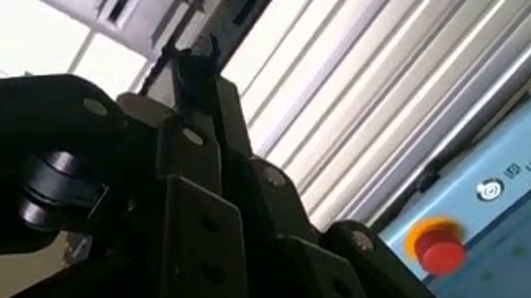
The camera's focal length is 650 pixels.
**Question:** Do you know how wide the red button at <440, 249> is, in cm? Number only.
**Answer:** 2.9

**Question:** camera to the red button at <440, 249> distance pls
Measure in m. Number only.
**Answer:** 0.403

